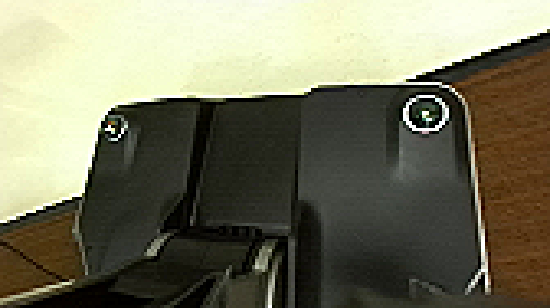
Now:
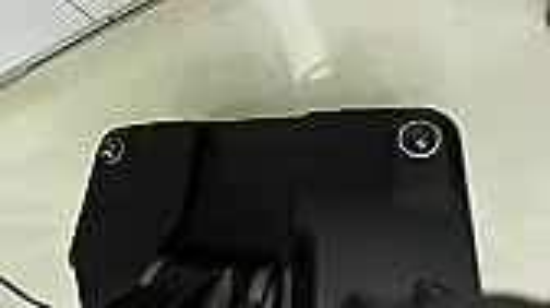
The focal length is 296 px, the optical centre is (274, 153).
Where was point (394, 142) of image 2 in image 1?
[400, 116]
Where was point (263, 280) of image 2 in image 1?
[267, 252]
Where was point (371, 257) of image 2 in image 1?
[374, 231]
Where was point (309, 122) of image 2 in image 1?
[313, 98]
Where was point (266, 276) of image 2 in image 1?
[270, 249]
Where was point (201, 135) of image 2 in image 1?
[204, 113]
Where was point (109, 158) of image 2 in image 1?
[112, 135]
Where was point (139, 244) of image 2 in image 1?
[145, 218]
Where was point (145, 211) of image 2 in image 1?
[150, 187]
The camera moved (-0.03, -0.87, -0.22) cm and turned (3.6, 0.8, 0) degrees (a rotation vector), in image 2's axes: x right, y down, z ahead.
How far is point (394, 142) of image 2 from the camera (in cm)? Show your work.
Same point in image 1: (400, 116)
Lens distortion: small
With the camera's turn undone = (400, 116) rotated by (-3.6, -0.8, 0) degrees = (394, 135)
Disparity in y = 135 − 142 = -7 px, too small to triangulate
Estimated depth ≈ 42.1 cm
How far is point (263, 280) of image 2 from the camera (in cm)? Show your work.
Same point in image 1: (267, 252)
Lens distortion: small
With the camera's turn undone = (267, 252) rotated by (-3.6, -0.8, 0) degrees = (263, 273)
Disparity in y = 273 − 280 = -7 px, too small to triangulate
Estimated depth ≈ 35.1 cm
